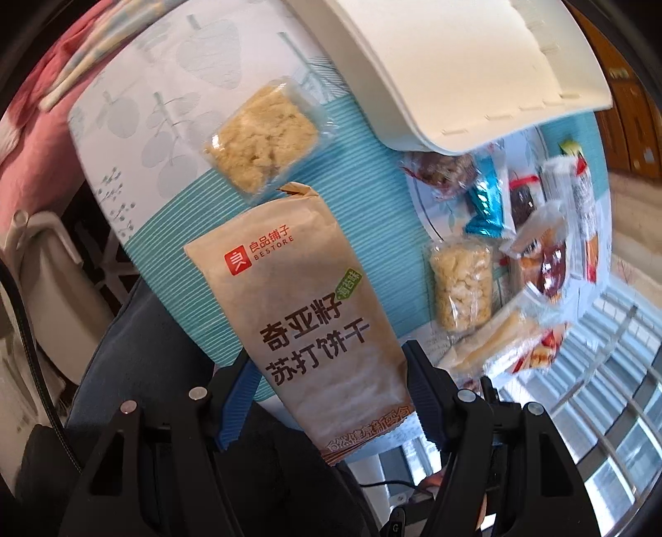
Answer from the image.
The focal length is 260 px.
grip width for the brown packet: 5.4cm
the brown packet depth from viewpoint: 9.1cm
